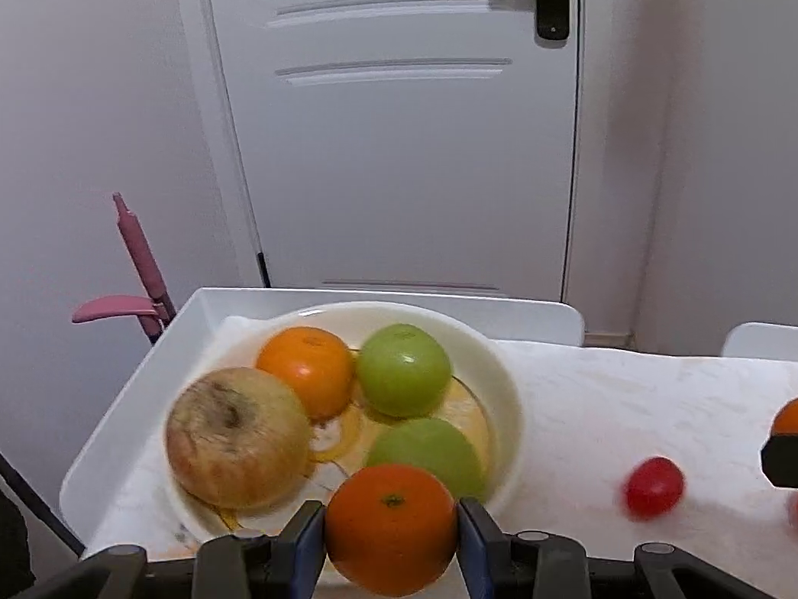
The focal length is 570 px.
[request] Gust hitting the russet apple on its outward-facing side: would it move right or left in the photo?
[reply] Right
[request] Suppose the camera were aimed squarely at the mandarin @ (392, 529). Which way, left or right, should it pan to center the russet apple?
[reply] Left
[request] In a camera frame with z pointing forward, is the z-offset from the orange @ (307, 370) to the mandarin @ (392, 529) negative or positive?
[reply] Negative
